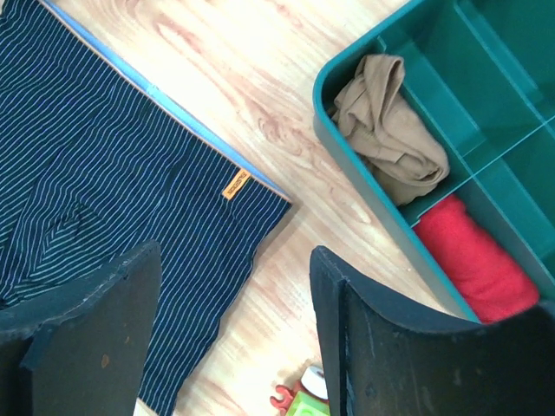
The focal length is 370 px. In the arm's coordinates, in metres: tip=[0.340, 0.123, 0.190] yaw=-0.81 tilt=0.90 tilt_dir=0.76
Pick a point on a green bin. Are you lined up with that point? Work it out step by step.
Green bin: at (512, 88)
Going straight down, the gripper lands at: (245, 232)
Gap right in the image ≈ 0.188 m
Gap up in the image ≈ 0.101 m
Image right, in the arm's axes = (cos(yaw), sin(yaw)) = (cos(-0.81), sin(-0.81)) = (0.689, -0.724)
Image up, in the arm's axes = (-sin(yaw), cos(yaw)) = (0.724, 0.689)
Move = gap right × image right + gap up × image up = 0.188 × (0.689, -0.724) + 0.101 × (0.724, 0.689) = (0.203, -0.067) m
Goal = tip + move = (0.340, 0.123) + (0.203, -0.067) = (0.543, 0.056) m
Length of the move = √(0.203² + (-0.067)²) = 0.214 m
Lined up (within 0.02 m)? 0.214 ≥ 0.02, so no
